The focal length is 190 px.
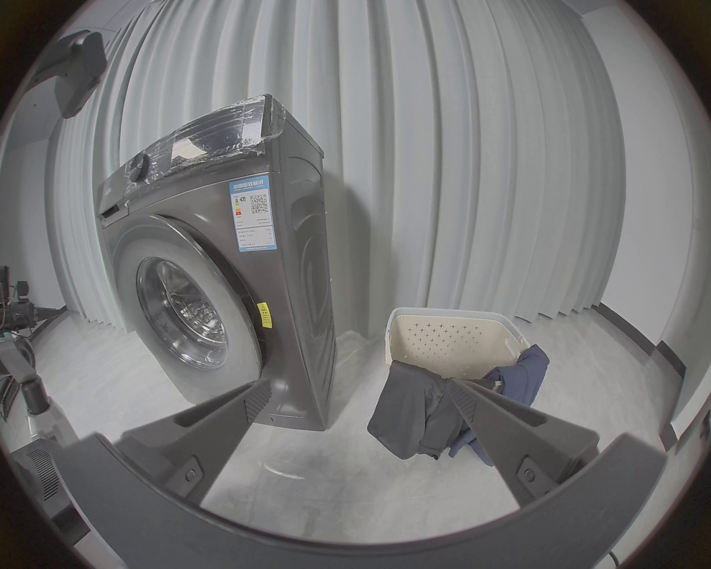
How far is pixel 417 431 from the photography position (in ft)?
1.096

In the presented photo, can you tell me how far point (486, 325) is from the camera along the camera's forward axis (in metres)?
0.535

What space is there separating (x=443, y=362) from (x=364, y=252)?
52.6cm

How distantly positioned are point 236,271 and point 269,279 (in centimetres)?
6.3

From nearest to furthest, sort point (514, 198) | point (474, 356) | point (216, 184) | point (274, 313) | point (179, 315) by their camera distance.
point (216, 184), point (274, 313), point (179, 315), point (474, 356), point (514, 198)

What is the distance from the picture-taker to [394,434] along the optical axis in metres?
0.370

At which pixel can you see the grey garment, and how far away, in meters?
[411,409], 0.342 meters

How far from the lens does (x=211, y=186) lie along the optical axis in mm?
233

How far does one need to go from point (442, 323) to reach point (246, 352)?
538 mm

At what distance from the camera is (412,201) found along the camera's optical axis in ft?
2.411

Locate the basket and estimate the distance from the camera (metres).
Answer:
(458, 338), 0.577 metres

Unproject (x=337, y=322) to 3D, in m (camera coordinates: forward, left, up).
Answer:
(0.936, 0.091, -0.188)

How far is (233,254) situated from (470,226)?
2.873 feet

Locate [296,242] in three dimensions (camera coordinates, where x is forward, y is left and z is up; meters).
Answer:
(0.340, 0.108, 0.076)

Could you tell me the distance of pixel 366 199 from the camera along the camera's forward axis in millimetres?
704

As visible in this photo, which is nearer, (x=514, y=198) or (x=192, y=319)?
(x=192, y=319)

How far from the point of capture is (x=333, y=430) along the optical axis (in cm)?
54.0

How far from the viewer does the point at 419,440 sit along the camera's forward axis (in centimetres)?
34.7

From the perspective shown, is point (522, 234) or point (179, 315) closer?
point (179, 315)

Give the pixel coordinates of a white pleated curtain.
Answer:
[458, 147]
